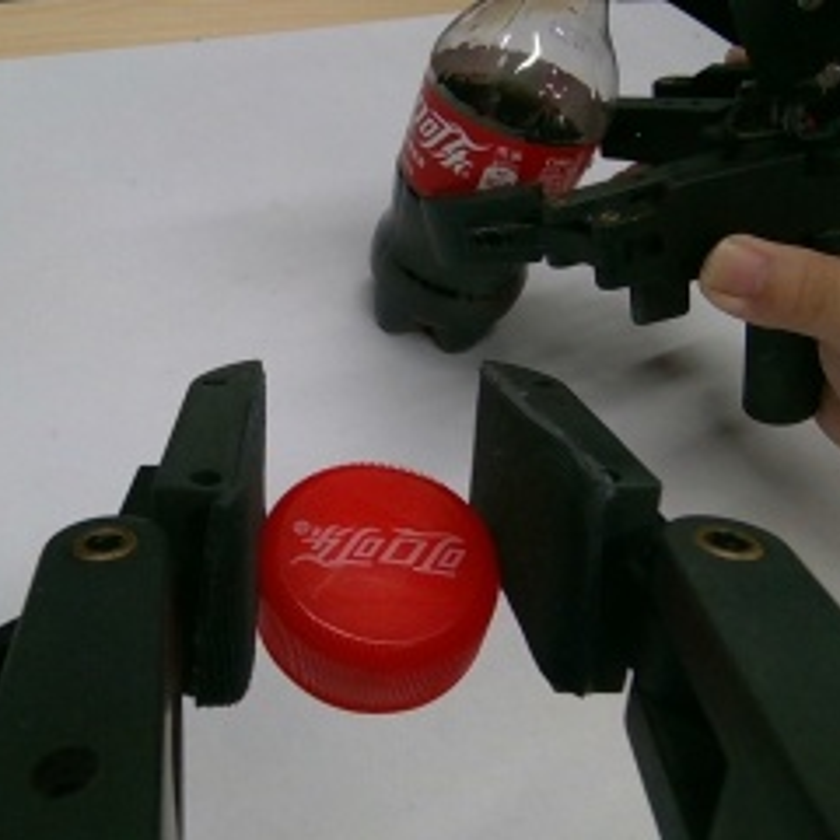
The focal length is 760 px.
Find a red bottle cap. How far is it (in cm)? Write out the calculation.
Location: (379, 586)
Endpoints: (379, 467), (379, 712)
Size in the image = 712 − 467 = 245 px
Physical size ≈ 3.1 cm
Depth = focal length × physical size / size in the image = 760 × 3.1 / 245 = 9.6 cm
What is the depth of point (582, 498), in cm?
8.0
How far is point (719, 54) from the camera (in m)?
0.526
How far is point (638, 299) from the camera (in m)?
0.236
